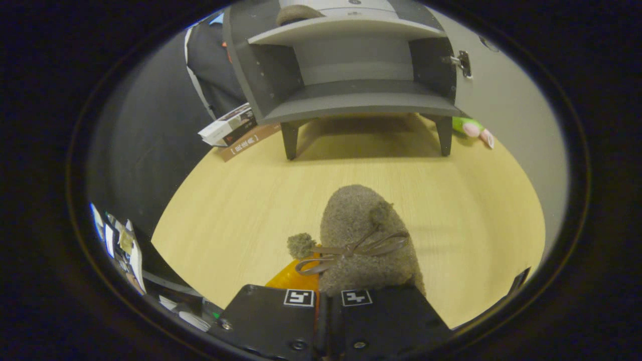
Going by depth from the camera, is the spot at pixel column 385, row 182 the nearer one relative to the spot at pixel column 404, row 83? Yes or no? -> yes
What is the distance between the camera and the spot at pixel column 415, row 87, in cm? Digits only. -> 27.7
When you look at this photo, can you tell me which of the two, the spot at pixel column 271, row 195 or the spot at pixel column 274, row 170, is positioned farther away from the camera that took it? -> spot at pixel column 274, row 170
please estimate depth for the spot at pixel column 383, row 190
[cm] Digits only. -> 25.3
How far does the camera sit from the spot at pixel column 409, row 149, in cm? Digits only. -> 31.5
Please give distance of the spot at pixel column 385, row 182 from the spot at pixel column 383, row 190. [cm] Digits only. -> 1.9
